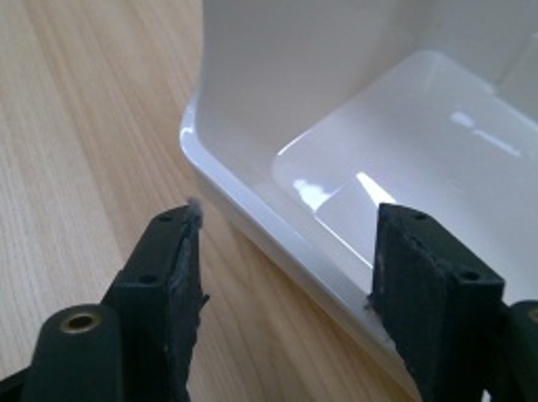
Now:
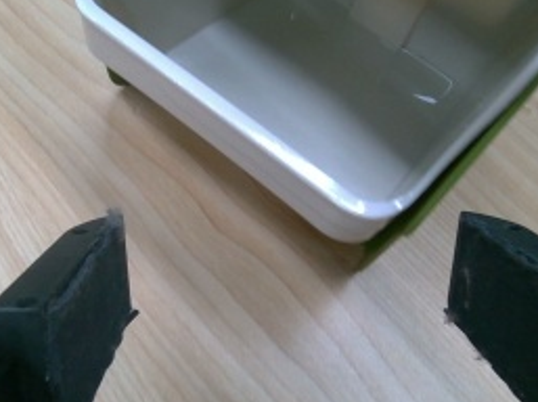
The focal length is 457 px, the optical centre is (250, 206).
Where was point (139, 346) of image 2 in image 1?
hidden
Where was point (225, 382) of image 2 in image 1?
hidden
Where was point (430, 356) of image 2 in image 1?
out of view
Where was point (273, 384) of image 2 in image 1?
out of view
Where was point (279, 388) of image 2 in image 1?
out of view
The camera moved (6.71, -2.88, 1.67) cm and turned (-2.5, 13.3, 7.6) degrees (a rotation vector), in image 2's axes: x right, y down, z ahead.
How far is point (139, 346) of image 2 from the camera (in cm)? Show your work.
Match in image 1: hidden, so can't triangulate
Estimated depth ≈ 16.5 cm
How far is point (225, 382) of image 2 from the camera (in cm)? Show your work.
Match in image 1: hidden, so can't triangulate
Estimated depth ≈ 16.4 cm
